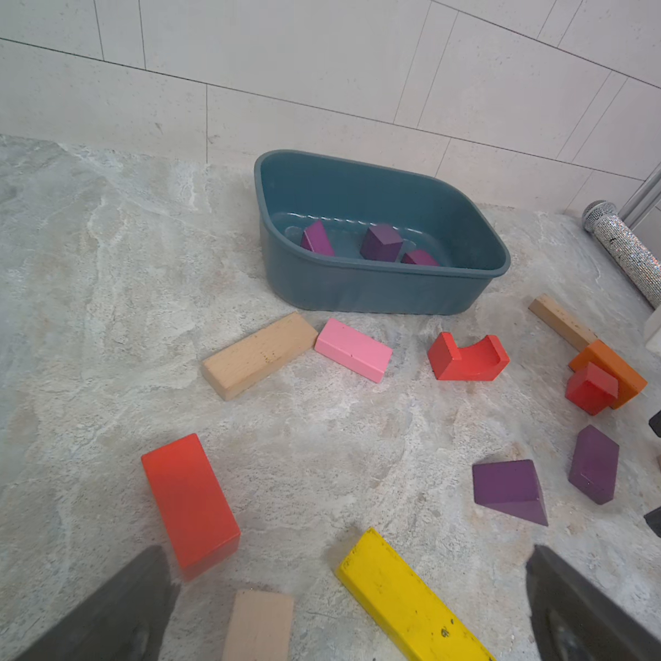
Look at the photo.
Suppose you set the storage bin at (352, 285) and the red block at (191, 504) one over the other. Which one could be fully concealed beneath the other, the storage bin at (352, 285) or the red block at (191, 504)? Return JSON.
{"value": "the red block"}
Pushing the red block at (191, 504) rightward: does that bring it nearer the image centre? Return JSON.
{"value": "yes"}
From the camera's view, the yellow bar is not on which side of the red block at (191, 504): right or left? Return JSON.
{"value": "left"}
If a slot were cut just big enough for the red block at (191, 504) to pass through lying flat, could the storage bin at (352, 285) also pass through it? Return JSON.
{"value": "no"}
